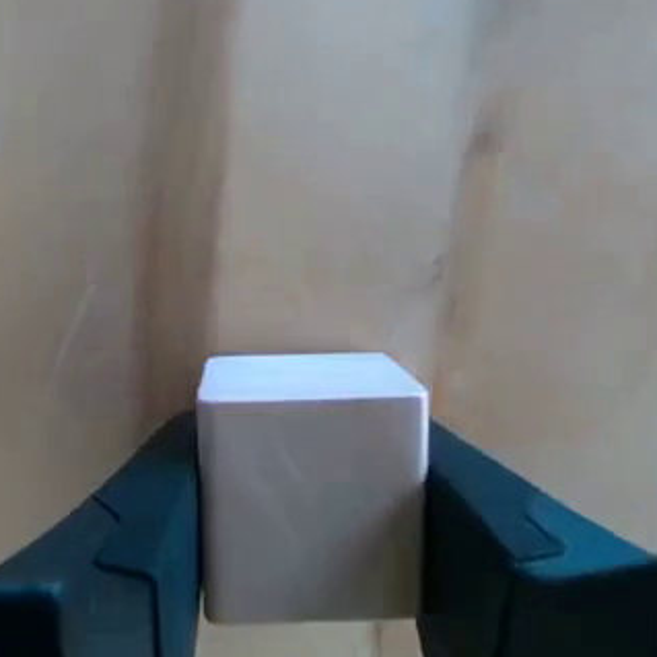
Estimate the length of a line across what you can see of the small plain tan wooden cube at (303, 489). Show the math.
Physical size ≈ 2.8 cm
Edge pixels: (202, 489), (423, 489)
Apparent size = 423 - 202 = 221 px
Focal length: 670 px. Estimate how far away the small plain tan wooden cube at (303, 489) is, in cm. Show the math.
Distance = focal length × physical size / apparent size = 670 × 2.8 / 221 = 8.5 cm
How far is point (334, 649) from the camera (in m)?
0.116
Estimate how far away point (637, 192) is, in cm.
10.3
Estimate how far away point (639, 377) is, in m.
0.106
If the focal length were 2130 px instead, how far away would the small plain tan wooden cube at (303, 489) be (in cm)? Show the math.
Distance = focal length × physical size / apparent size = 2130 × 2.8 / 221 = 27.0 cm
